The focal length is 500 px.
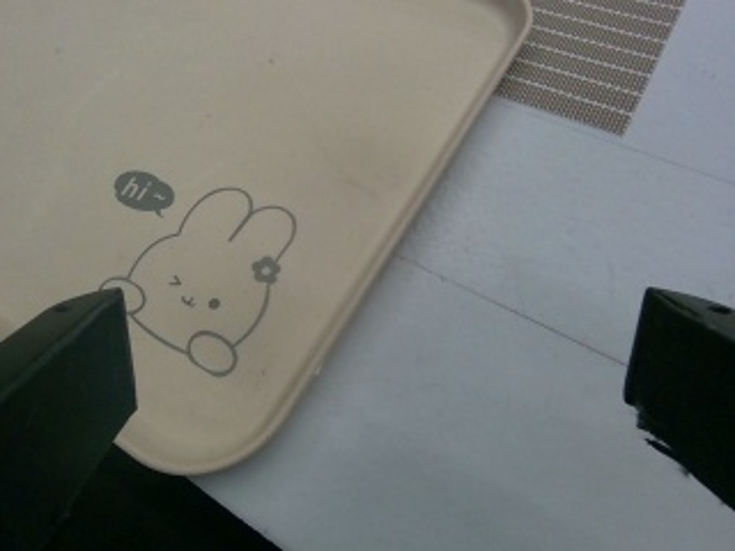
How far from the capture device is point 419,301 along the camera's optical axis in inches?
7.45

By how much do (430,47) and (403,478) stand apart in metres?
0.197

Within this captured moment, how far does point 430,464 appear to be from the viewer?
16.4cm

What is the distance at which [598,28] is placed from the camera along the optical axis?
25.1 centimetres

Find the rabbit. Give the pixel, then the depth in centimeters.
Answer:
(200, 281), 19.5 centimeters

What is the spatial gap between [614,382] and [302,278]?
0.380 feet

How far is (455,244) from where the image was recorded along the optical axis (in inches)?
7.86

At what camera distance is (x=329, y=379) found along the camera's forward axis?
0.579 ft

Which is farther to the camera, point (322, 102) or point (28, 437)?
point (322, 102)

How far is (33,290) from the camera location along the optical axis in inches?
7.71

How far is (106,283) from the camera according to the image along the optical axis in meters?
0.196

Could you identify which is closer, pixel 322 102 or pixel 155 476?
pixel 155 476

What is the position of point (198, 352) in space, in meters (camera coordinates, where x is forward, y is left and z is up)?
(0.181, 0.063, -0.029)

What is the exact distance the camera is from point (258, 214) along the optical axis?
208 mm

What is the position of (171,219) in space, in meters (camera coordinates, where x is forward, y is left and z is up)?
(0.209, 0.084, 0.024)

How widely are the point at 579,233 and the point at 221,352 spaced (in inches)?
5.70

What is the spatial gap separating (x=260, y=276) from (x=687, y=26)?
23.6 centimetres

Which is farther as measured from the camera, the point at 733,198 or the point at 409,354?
the point at 733,198
